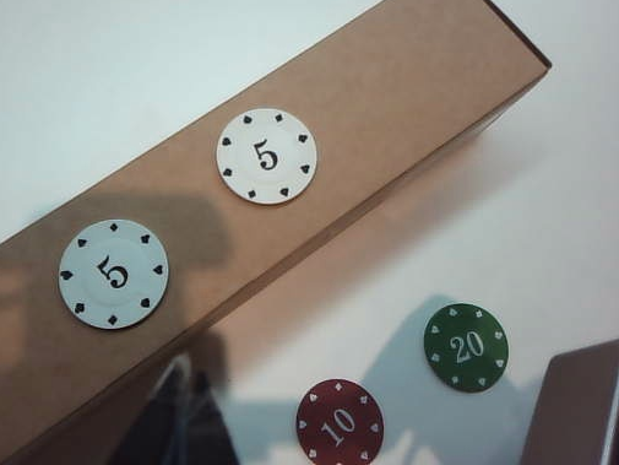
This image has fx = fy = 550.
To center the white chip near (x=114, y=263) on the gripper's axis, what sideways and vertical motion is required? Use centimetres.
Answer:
3.6 cm left, 4.6 cm down
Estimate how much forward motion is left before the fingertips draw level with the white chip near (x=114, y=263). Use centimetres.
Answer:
9.3 cm
